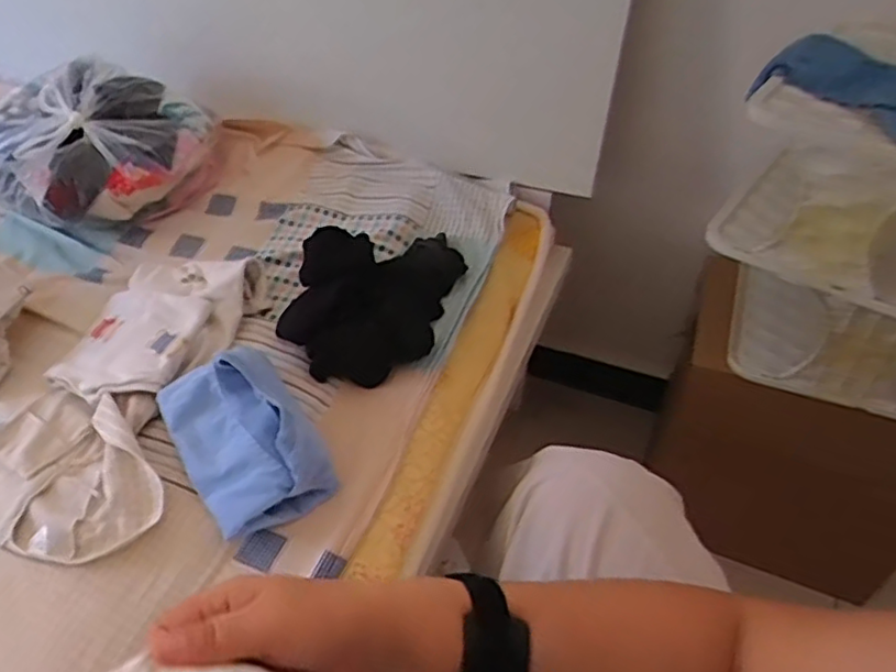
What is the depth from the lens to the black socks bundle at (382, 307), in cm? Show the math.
Edges: (277, 335), (464, 260)
True size parallel to the image plane ≈ 22.2 cm
Size in pixels = sqrt((464 - 277)^2 + (335 - 260)^2) = 201 px
Focal length ≈ 700 px
Depth = focal length * true size / size in pixels = 700 * 22.2 / 201 = 77.3 cm
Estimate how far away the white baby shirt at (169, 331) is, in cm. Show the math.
Edges: (46, 375), (262, 264)
True size parallel to the image plane ≈ 26.5 cm
Size in pixels = sqrt((262 - 46)^2 + (375 - 264)^2) = 243 px
Depth = focal length * true size / size in pixels = 700 * 26.5 / 243 = 76.3 cm
